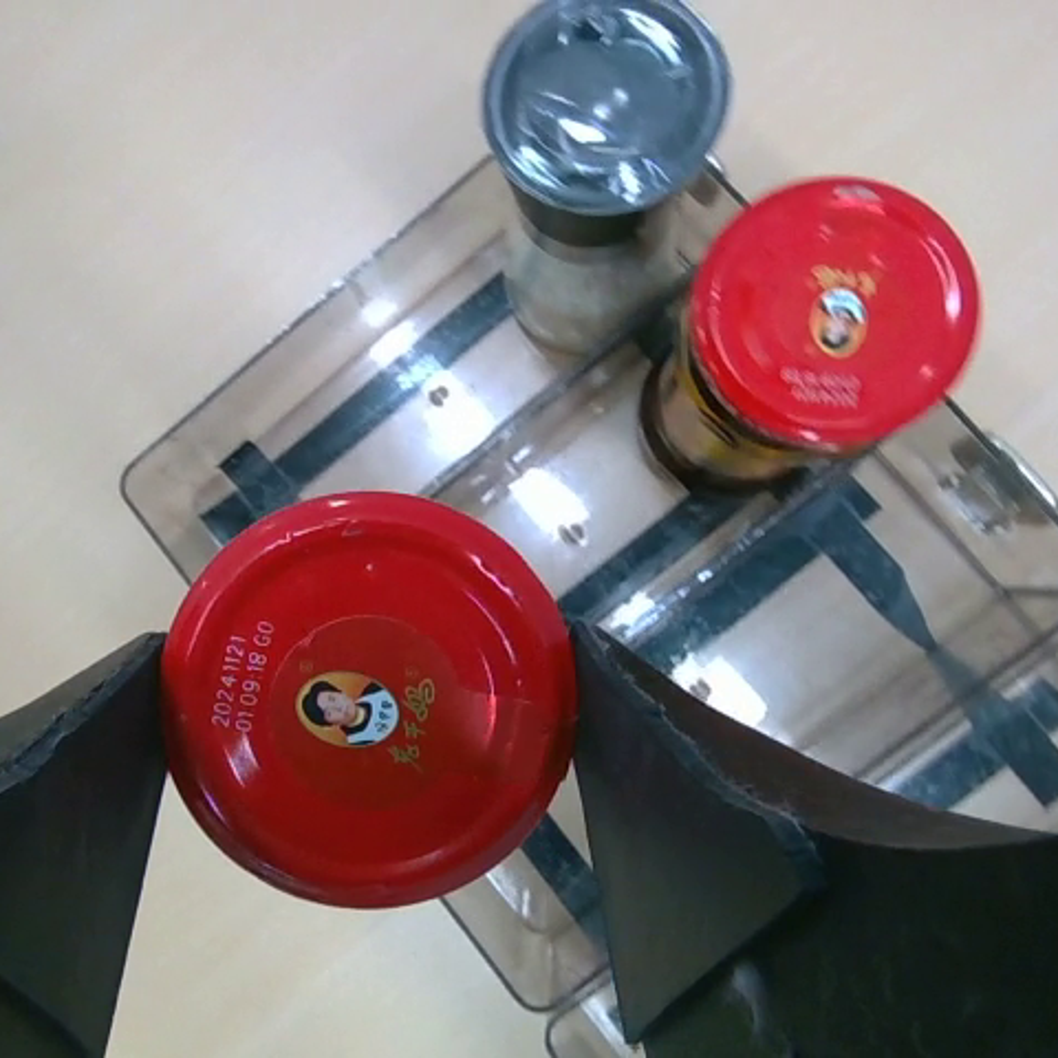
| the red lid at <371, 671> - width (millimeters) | 63 |
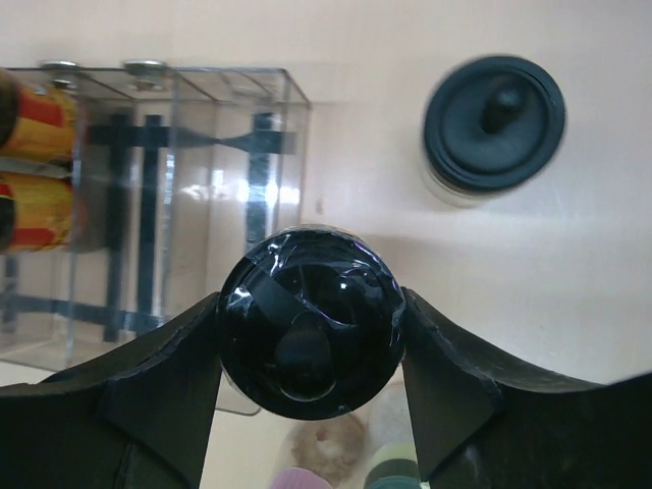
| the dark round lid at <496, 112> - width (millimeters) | 59 |
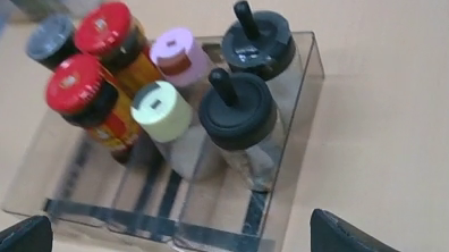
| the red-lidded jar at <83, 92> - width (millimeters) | 51 |
